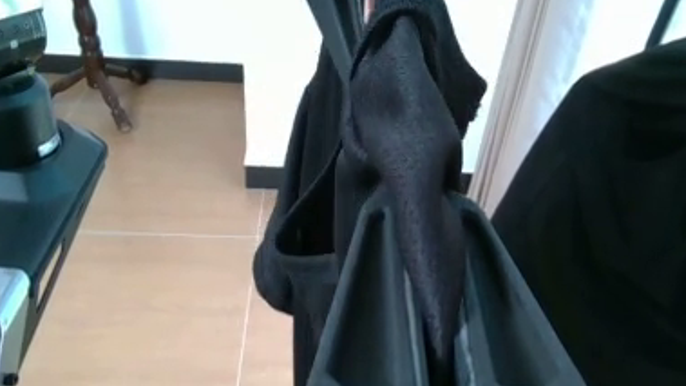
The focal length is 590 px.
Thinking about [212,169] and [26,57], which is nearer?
[26,57]

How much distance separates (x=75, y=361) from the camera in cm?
125.6

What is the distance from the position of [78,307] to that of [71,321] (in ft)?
0.150

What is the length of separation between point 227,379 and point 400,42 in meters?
1.214

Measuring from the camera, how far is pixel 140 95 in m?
2.299

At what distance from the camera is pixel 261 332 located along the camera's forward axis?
1.357 meters

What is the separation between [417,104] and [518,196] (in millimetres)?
455

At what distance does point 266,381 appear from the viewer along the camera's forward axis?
4.070ft

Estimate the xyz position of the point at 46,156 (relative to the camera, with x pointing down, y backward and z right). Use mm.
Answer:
(-31, -542, -265)

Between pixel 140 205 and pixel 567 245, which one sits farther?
pixel 140 205

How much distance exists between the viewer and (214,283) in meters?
1.478

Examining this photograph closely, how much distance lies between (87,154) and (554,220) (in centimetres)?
44.3

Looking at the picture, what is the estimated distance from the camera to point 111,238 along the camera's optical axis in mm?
1604

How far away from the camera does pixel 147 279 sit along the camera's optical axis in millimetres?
1478

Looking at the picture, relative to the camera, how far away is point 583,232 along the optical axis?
0.512 meters

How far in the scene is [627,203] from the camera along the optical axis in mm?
476

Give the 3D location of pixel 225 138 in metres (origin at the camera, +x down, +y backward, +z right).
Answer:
(-0.184, -2.066, -0.400)

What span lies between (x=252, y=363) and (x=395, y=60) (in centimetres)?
123.5

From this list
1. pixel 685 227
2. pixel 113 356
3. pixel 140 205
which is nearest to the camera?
pixel 685 227

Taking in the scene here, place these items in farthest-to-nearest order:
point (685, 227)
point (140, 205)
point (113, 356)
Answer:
1. point (140, 205)
2. point (113, 356)
3. point (685, 227)

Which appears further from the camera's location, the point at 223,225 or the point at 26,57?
the point at 223,225

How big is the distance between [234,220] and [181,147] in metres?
0.447

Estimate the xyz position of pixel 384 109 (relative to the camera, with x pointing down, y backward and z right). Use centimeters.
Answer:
(-1.8, -13.0, 1.0)
